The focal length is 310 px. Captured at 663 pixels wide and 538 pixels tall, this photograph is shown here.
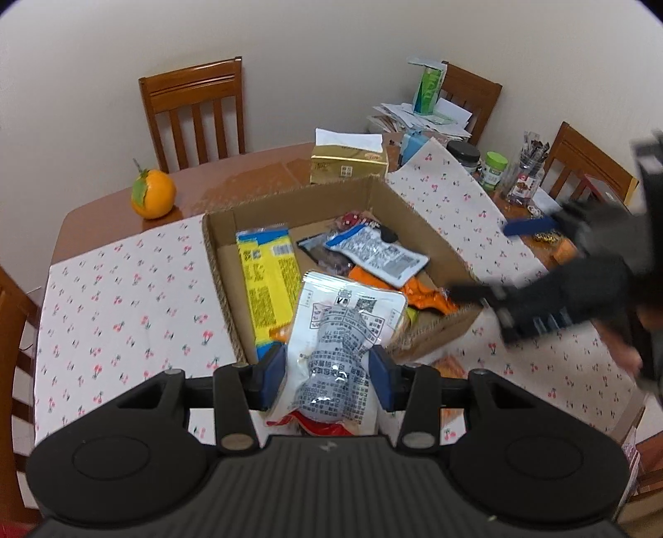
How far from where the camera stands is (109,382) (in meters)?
0.268

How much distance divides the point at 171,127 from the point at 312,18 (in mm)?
696

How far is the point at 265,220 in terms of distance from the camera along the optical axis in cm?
40.1

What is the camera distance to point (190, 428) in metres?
0.252

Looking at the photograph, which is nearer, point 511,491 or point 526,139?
point 511,491

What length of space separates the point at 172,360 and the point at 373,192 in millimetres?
353

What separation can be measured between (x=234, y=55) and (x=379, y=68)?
0.659 m

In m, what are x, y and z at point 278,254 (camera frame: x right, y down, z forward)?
(-0.058, -0.027, 0.359)

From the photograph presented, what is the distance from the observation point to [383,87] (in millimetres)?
1249

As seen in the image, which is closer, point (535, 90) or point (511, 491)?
point (511, 491)

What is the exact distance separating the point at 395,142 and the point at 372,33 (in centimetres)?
81.1

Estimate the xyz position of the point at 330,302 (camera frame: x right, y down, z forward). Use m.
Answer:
(0.002, 0.014, 0.171)

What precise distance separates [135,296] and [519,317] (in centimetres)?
40.9

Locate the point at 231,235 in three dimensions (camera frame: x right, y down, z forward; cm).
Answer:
(-12.6, -5.6, 38.9)

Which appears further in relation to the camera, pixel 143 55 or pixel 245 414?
pixel 143 55

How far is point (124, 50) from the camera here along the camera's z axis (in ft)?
2.200

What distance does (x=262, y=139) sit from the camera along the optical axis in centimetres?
122.1

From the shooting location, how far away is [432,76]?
1.007 m

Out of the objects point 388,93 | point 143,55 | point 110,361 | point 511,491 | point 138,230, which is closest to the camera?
point 511,491

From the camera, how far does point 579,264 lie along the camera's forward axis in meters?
0.128

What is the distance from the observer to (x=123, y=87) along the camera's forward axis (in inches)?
30.31

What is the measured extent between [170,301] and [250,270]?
11.4cm

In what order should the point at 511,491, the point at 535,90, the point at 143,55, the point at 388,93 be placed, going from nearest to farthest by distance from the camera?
the point at 511,491
the point at 143,55
the point at 535,90
the point at 388,93
